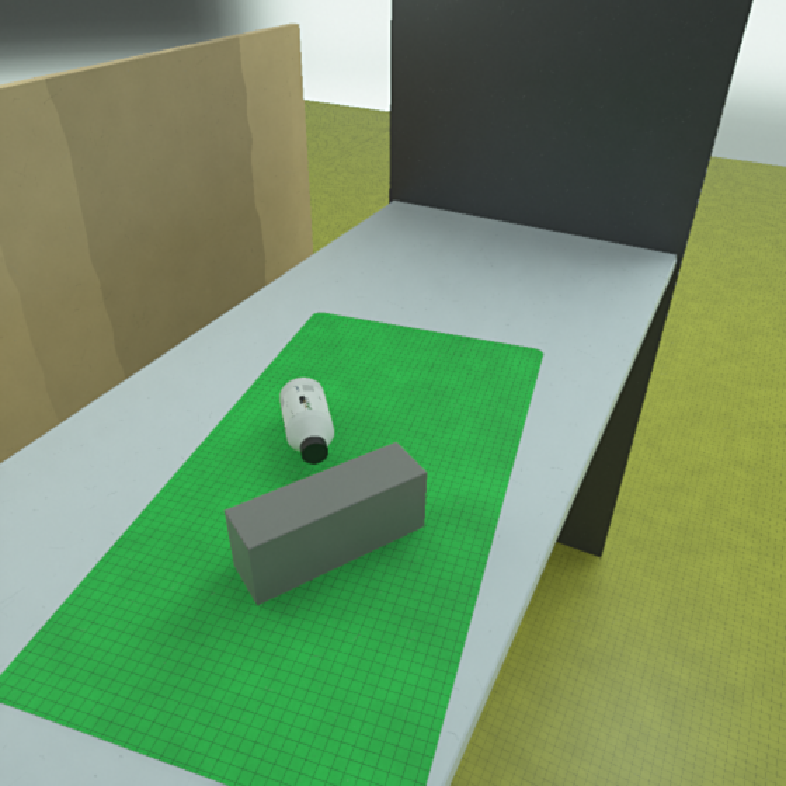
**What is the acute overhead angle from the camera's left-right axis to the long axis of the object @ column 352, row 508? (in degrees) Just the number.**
33

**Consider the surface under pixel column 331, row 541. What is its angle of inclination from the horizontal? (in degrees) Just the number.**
90

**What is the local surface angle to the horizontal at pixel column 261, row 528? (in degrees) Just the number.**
0

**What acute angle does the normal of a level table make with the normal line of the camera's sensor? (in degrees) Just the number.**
55

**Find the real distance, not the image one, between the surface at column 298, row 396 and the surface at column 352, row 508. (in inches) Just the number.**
8

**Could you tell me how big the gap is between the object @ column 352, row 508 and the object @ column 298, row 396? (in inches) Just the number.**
3

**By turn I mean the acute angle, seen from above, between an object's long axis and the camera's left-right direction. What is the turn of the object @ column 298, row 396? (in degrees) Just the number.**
76

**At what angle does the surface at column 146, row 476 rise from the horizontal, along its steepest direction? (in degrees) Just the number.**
0

